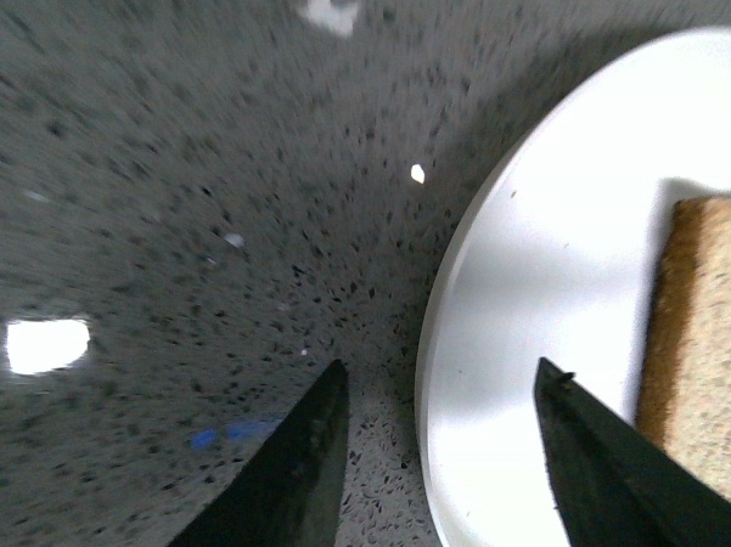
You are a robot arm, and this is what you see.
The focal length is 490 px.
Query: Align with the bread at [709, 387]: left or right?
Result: Easy: right.
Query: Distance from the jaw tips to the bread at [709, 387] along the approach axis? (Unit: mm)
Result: Roughly 35 mm ahead of the tips.
